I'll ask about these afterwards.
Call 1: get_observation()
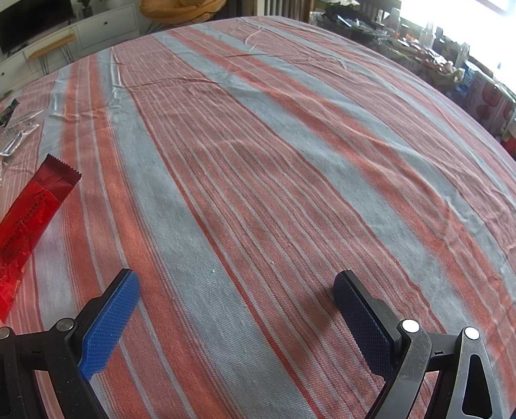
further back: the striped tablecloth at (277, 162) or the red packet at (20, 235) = The striped tablecloth
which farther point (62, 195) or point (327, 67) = Point (327, 67)
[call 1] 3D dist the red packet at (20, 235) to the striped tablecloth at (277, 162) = 16.5 centimeters
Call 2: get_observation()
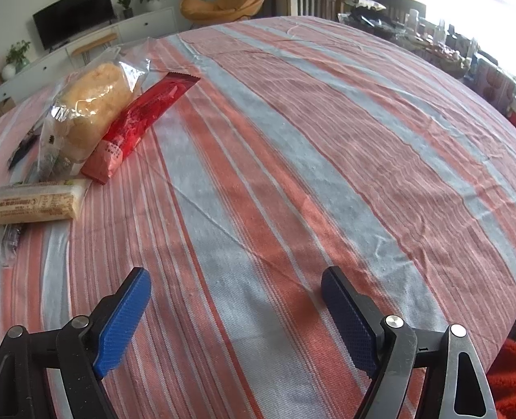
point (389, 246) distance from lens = 13.0 centimeters
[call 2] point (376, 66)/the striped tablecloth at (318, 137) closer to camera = The striped tablecloth at (318, 137)
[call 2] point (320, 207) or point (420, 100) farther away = Point (420, 100)
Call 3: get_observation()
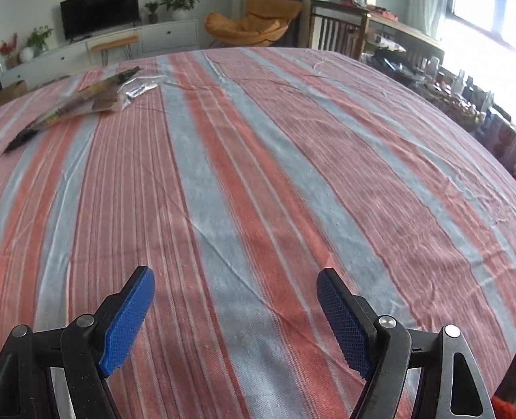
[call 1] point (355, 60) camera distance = 30.3 centimeters
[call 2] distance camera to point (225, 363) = 9.6 centimeters
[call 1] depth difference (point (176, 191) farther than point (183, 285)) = 3.2 centimeters
